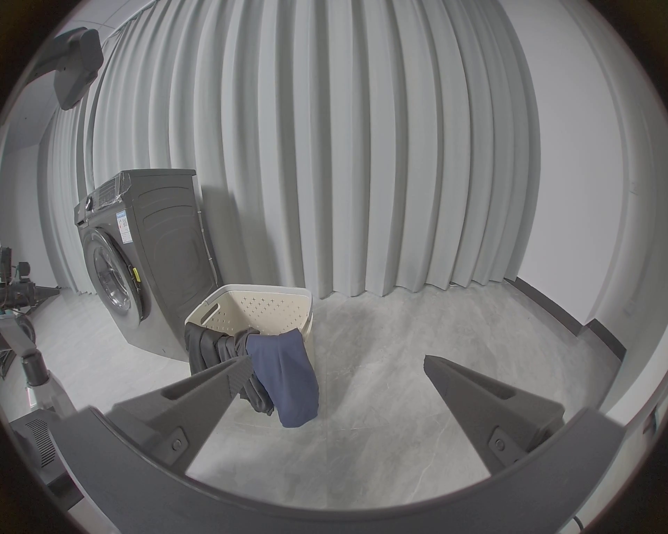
What's farther from the viewpoint: the spot at pixel 254,292 or the spot at pixel 307,170? Use a full sentence. Answer: As for the spot at pixel 254,292 and the spot at pixel 307,170, the farther away is the spot at pixel 307,170.
Which one's further back, the spot at pixel 300,342 or the basket at 243,309? Use a full sentence. Answer: Looking at the spot at pixel 300,342 and the basket at 243,309, the one further back is the basket at 243,309.
What's the range from the camera to the spot at pixel 410,324? A rough figure will do. Use a full sentence. Answer: The spot at pixel 410,324 has a depth from the camera of 35 inches.
